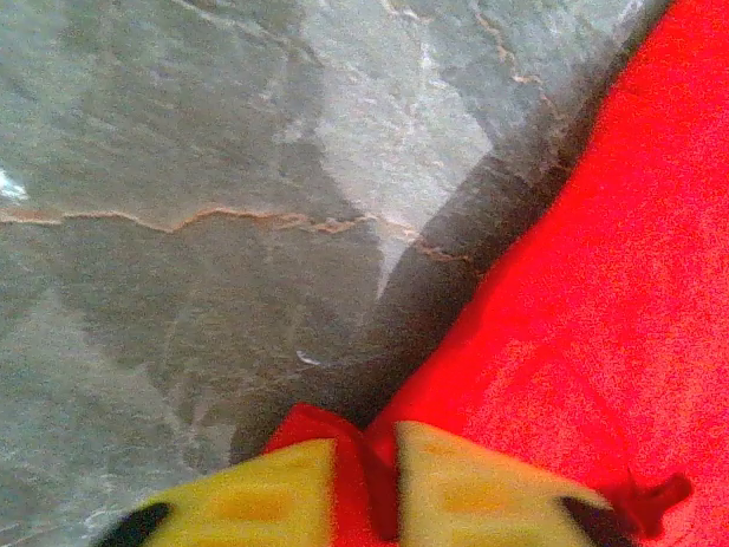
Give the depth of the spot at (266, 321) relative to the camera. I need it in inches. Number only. 3.3
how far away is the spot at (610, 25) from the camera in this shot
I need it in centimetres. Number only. 8.0
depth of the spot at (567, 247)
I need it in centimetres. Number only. 8.6
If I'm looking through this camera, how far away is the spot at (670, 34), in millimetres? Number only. 80
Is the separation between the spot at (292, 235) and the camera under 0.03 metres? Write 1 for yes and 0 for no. 0
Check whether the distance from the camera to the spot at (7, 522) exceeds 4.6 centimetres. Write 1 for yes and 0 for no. 1
